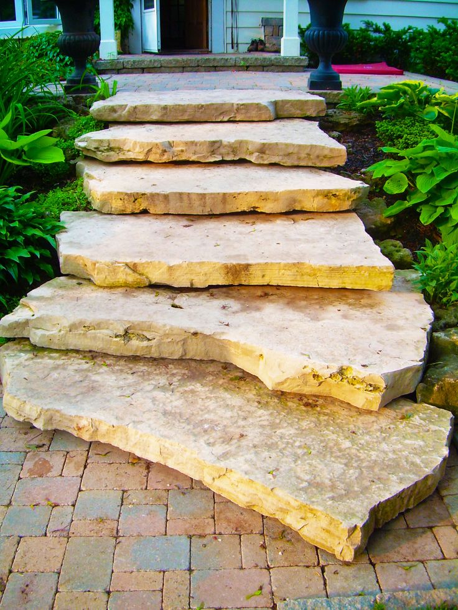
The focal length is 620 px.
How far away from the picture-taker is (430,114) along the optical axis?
4.77m

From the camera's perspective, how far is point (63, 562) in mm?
2285

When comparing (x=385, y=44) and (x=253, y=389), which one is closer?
(x=253, y=389)

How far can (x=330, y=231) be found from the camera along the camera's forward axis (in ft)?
12.4

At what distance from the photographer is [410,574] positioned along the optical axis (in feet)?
7.27

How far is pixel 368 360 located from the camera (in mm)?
2742

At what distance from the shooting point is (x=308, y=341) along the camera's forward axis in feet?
9.48

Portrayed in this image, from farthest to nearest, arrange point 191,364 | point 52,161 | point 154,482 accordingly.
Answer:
point 52,161 → point 191,364 → point 154,482

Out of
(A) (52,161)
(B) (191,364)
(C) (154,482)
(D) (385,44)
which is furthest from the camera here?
(D) (385,44)

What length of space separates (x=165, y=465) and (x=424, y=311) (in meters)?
1.56

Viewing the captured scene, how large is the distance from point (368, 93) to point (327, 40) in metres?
0.61

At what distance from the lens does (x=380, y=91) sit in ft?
17.1

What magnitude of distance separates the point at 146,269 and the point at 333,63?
24.0 ft

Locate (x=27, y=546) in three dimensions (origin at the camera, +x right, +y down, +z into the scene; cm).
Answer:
(-76, 91, 235)

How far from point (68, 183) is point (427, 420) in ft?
10.4

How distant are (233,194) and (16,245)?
4.47 feet

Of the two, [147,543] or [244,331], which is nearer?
[147,543]

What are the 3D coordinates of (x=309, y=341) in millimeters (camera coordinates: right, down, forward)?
(374, 167, 2898)

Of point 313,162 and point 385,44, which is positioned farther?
point 385,44

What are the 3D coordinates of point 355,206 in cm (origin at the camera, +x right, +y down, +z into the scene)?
(82, -64, 405)

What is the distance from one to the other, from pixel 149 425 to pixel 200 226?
156cm

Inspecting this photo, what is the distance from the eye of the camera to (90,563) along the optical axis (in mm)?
2283

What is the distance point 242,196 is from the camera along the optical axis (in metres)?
3.92
